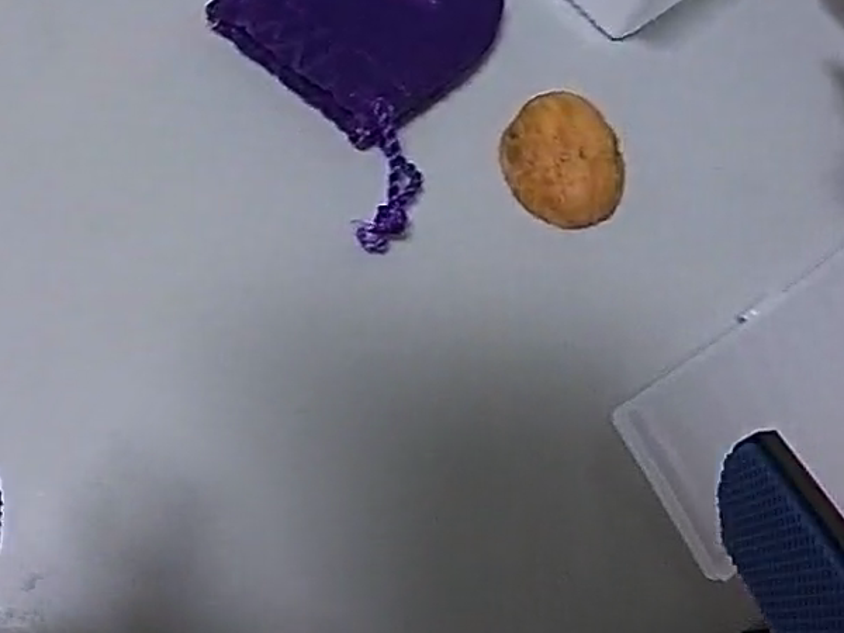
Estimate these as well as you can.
Query: From the camera's view, does putting your hand on the left side of the brown nut-like ball and pushing move the brown nut-like ball toward the purple pouch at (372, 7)?
(a) yes
(b) no
Result: b
Query: Suppose the camera faces due south. Is the brown nut-like ball on the east or west side of the purple pouch?
(a) west
(b) east
Result: a
